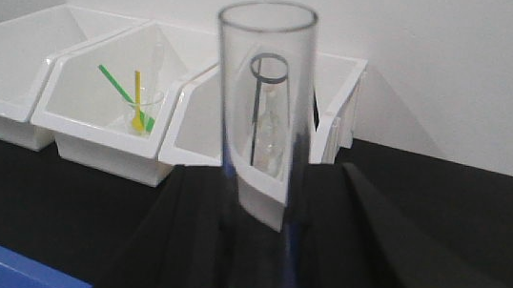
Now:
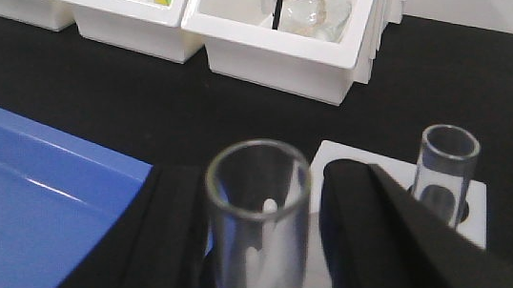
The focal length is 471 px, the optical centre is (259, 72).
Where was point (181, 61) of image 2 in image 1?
[154, 185]
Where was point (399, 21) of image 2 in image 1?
[349, 146]
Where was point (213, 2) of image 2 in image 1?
[188, 137]
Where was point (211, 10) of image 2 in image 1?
[185, 145]
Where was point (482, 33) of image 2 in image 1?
[420, 160]
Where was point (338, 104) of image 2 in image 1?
hidden
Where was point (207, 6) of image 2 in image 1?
[182, 141]
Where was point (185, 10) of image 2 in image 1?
[162, 144]
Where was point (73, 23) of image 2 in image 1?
[53, 144]
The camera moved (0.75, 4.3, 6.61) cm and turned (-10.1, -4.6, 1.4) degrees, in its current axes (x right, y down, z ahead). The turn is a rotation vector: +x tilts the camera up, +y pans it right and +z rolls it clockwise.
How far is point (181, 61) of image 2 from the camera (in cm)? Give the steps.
Match in image 1: (154, 185)
Lens distortion: small
Without the rotation = (154, 185) rotated by (10.1, 4.6, -1.4) degrees = (197, 101)
Disparity in y = 101 − 61 = 40 px
Pixels from centre = 101 − 72 = 29 px
Depth = (focal length × move down − pixels from centre × move ahead) / disparity = (471 × 4.3 − 29 × 6.61) / 40 = (2025.3 − 191.69) / 40 = 1833.61 / 40 = 45.8 cm
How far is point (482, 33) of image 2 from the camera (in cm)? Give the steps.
Match in image 1: (420, 160)
Lens distortion: small
Without the rotation = (420, 160) rotated by (10.1, 4.6, -1.4) degrees = (462, 73)
Disparity in y = 73 − 33 = 40 px
Pixels from centre = 73 − 72 = 1 px
Depth = (focal length × move down − pixels from centre × move ahead) / disparity = (471 × 4.3 − 1 × 6.61) / 40 = (2025.3 − 6.61) / 40 = 2018.69 / 40 = 50.5 cm
